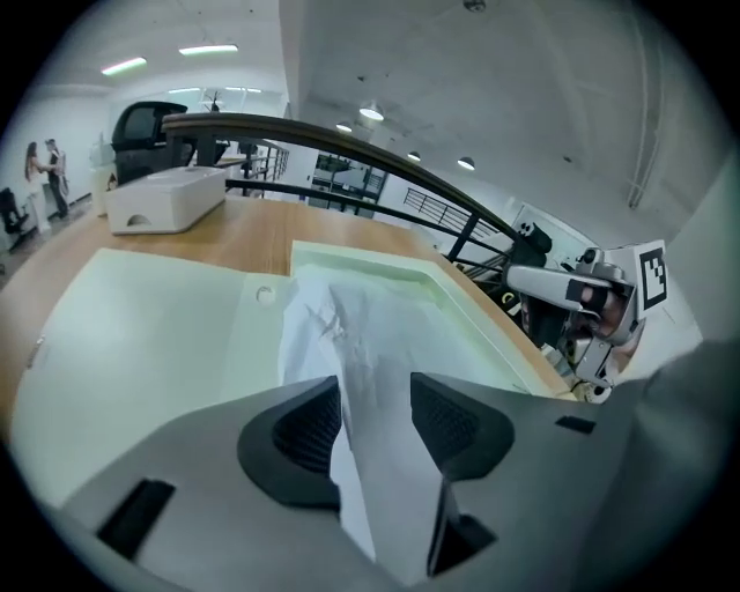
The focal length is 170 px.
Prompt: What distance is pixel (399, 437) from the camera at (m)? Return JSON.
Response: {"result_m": 0.114}

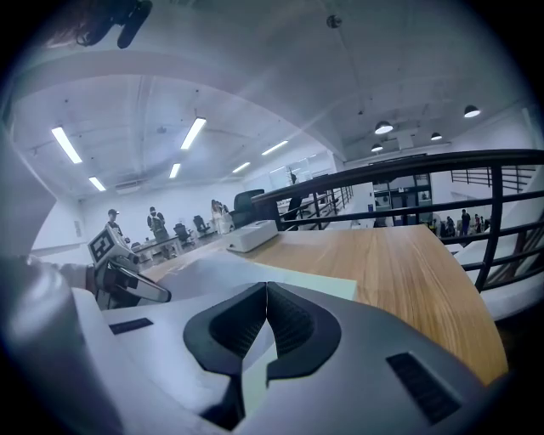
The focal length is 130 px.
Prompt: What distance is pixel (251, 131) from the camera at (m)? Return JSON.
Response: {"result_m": 3.827}

